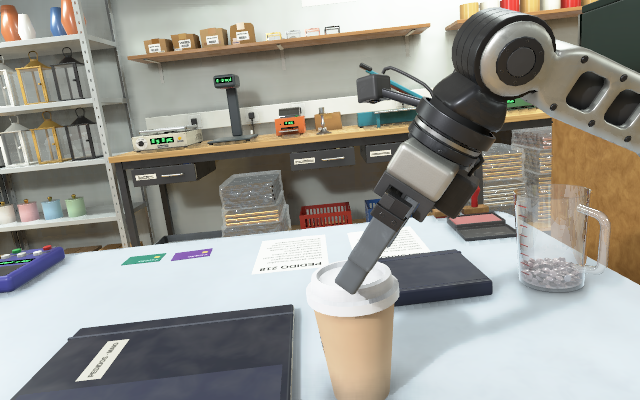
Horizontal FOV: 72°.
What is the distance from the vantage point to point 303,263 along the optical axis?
866mm

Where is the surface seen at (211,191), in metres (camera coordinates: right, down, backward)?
(-0.733, -0.057, -2.988)

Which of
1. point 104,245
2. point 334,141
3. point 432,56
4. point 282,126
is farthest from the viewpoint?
point 104,245

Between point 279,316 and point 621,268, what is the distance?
0.713 meters

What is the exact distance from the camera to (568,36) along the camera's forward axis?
9.032 feet

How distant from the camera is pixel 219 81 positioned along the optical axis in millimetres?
2434

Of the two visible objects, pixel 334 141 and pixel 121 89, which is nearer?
pixel 334 141

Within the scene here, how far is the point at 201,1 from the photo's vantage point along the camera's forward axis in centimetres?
273.1

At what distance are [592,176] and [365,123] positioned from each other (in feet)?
5.373

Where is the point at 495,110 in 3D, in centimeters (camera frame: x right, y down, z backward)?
(13.5, -6.9, -33.9)

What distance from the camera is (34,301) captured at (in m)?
0.817

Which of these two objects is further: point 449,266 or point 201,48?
point 201,48

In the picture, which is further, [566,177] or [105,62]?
[105,62]

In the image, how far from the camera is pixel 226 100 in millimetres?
2857

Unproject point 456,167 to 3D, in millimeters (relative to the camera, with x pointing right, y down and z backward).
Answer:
(108, -26, -349)

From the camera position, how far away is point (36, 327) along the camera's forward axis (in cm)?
70.7

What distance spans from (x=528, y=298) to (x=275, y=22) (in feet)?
8.286

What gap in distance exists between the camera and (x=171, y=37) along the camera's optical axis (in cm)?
260.1

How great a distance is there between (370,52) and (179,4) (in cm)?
122.1

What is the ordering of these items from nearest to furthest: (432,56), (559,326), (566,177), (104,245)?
(559,326) → (566,177) → (432,56) → (104,245)

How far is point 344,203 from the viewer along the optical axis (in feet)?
9.134

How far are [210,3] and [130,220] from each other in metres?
1.410

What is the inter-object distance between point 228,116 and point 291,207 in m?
0.726
